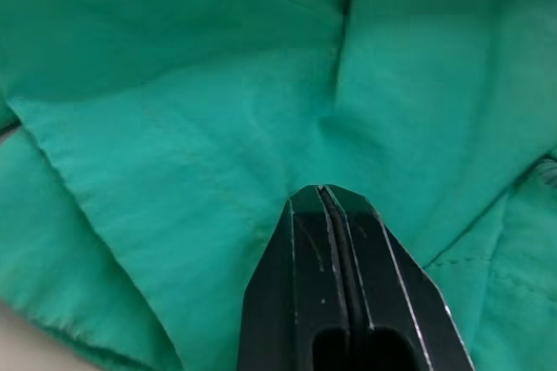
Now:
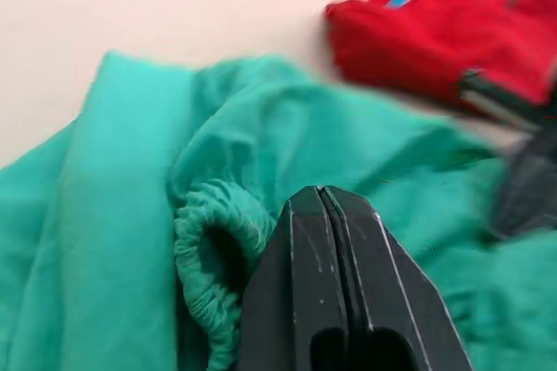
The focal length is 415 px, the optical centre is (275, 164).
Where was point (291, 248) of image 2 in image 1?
on the gripper
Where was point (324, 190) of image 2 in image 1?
on the gripper
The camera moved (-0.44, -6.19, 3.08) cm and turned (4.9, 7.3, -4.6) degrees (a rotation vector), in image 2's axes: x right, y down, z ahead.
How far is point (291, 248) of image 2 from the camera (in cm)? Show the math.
Same point in image 1: it moves with the camera, so can't triangulate
Depth by eye ~ 6.6 cm
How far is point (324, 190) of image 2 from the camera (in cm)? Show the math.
Same point in image 1: it moves with the camera, so can't triangulate
Depth by eye ~ 8.3 cm
